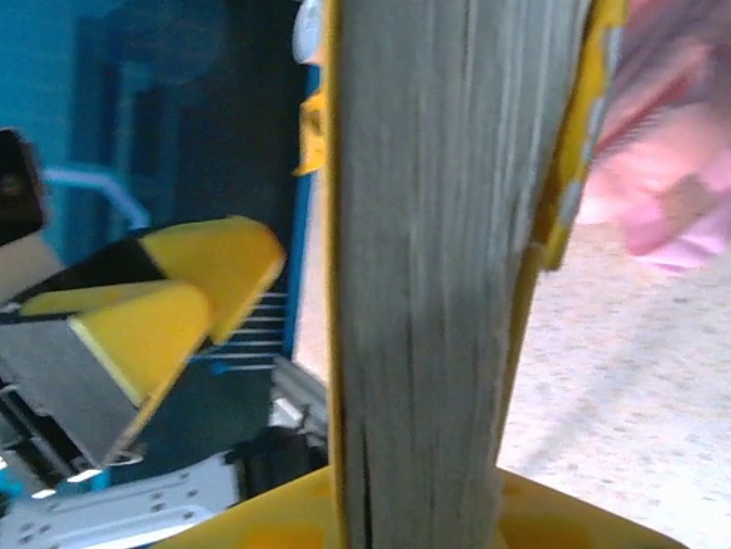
Operator: Tell me how far into the scene point (185, 305) sits, measured from the camera.
Robot: It's roughly 190 millimetres from the lens.
Operator: Estimate the camera's range to the page block at (446, 237).
Robot: Close to 54 millimetres.
Operator: Guess how far point (33, 66) is from the lens.
Robot: 703 millimetres or so.
Operator: What's the camera's distance to point (23, 297)?
Robot: Around 228 millimetres.
